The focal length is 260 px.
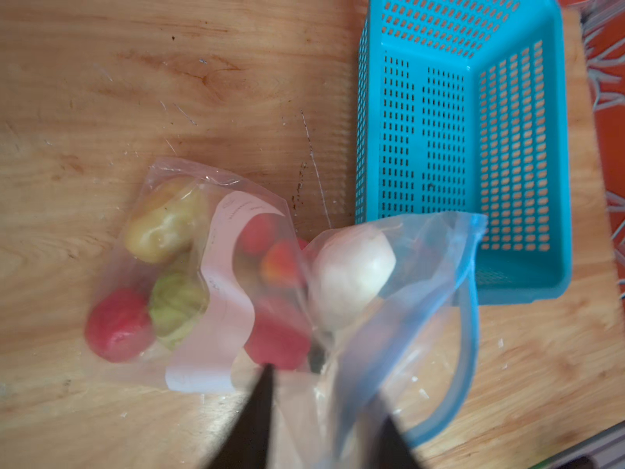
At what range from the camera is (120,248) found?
27.6 centimetres

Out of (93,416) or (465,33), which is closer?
(93,416)

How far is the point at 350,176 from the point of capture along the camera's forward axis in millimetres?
350

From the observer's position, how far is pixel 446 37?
1.180ft

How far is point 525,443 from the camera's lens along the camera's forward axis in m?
0.414

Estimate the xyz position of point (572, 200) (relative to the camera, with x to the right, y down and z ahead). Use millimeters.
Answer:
(463, -57, 467)

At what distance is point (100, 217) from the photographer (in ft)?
0.893

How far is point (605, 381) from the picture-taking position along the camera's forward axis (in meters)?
0.467

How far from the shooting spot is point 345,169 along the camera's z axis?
0.348 metres

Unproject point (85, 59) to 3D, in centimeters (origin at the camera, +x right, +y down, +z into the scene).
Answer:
(-24.0, -17.3, 27.1)

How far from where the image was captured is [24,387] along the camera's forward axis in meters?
0.253

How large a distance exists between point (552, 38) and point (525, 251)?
0.821 feet

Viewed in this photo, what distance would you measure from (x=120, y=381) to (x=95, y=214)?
16.3cm

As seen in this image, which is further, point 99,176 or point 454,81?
point 454,81

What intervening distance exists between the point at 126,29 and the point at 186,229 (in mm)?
228

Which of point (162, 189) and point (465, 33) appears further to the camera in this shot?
point (465, 33)

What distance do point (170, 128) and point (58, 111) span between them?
0.104 meters
